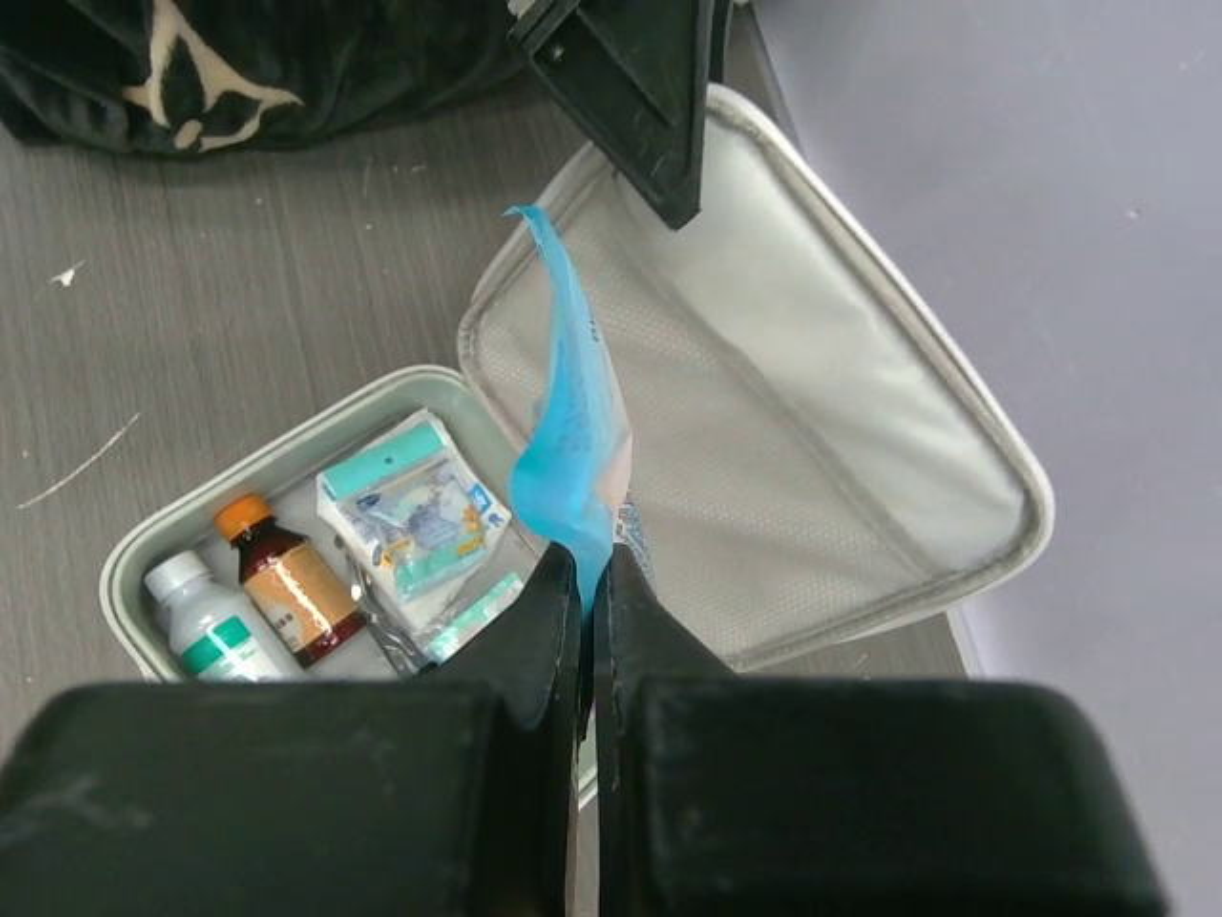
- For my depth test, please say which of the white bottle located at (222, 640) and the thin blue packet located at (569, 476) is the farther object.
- The white bottle.
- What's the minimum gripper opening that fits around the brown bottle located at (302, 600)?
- 4.2 cm.
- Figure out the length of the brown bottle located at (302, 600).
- 9.8 cm.
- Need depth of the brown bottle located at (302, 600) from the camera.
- 41.2 cm.
